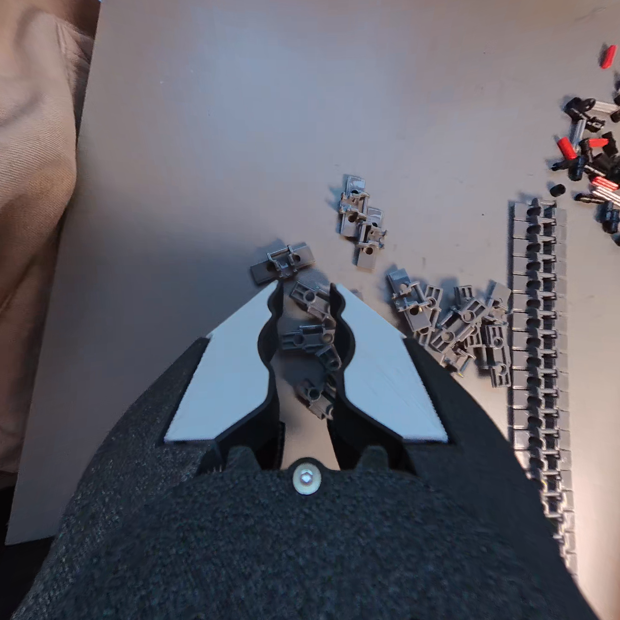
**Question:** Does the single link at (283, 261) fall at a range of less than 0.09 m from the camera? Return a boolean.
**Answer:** False

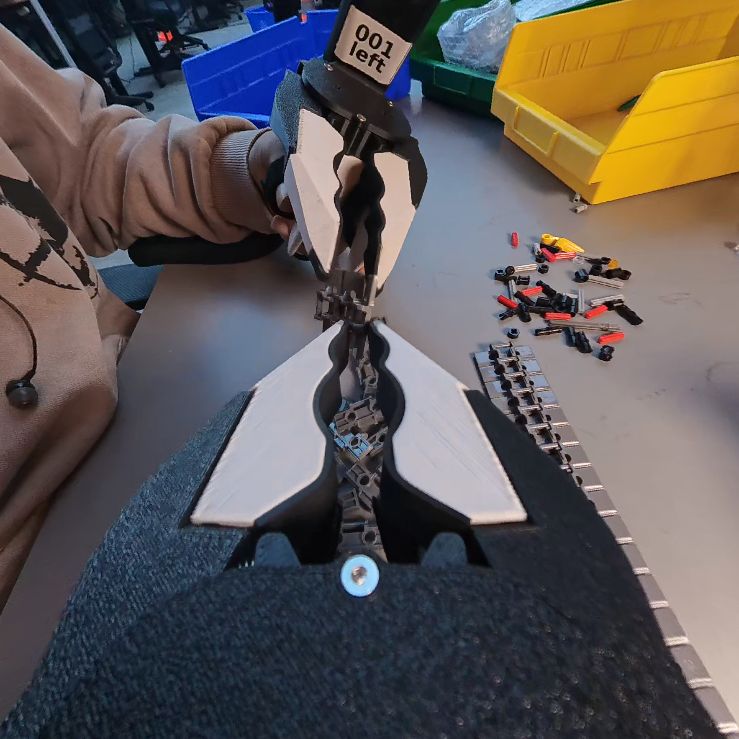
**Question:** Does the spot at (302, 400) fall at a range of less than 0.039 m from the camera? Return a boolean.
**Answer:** False

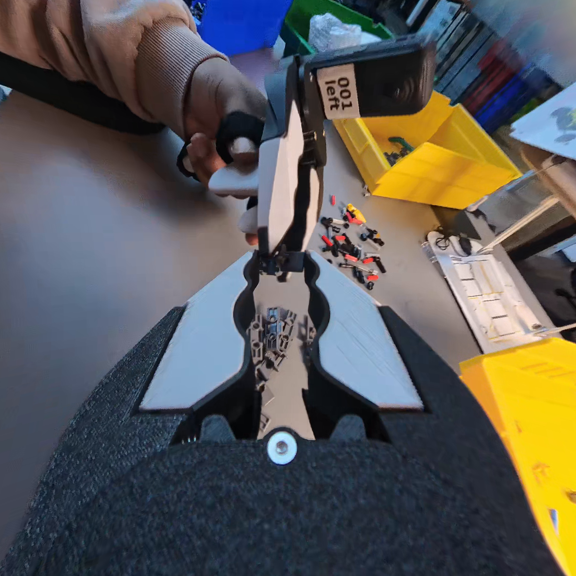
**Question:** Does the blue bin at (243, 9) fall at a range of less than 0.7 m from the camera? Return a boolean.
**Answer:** True

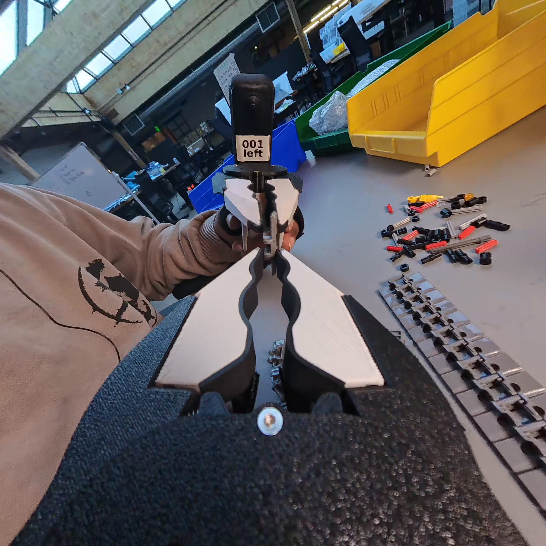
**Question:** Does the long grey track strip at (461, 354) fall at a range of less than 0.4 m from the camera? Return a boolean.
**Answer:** True

